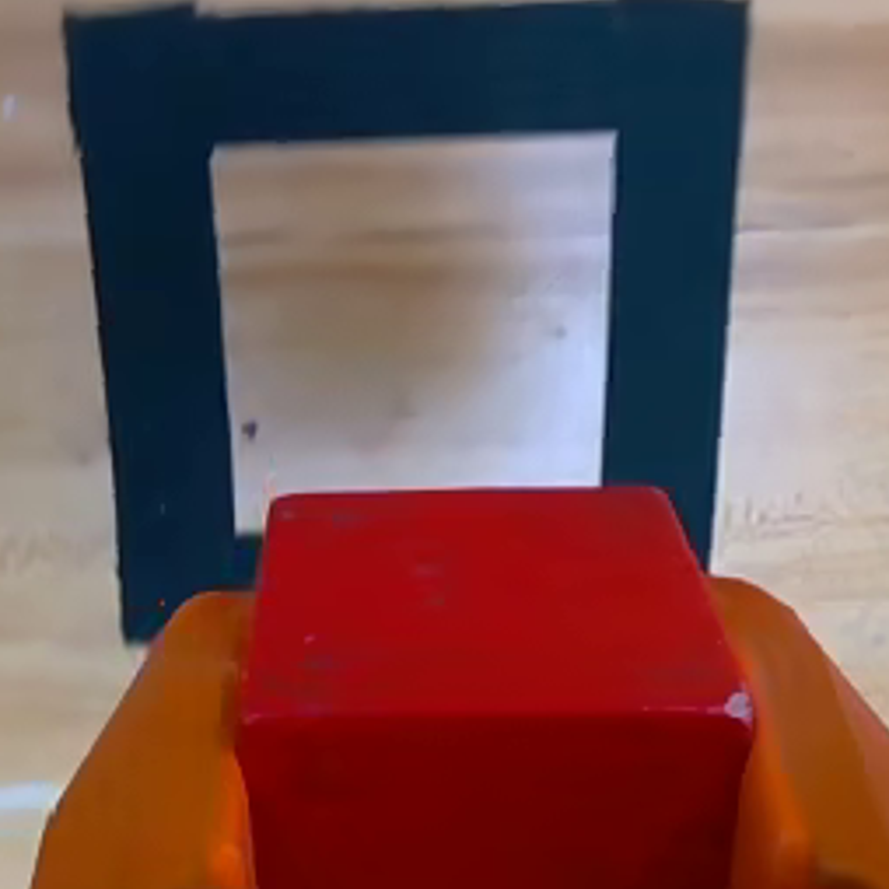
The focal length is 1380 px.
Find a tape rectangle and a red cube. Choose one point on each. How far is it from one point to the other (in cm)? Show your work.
Tape rectangle: at (397, 288), depth ≈ 22.0 cm
Red cube: at (488, 722), depth ≈ 10.9 cm
Difference in the image plane ≈ 5.7 cm
Depth difference = 22.0 − 10.9 = 11.1 cm
Straight-line distance = √(difference in the image plane² + depth difference²) = √(5.7² + 11.1²) = 12.5 cm
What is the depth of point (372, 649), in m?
0.12
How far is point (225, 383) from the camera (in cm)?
22.5
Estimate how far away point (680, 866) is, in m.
0.12
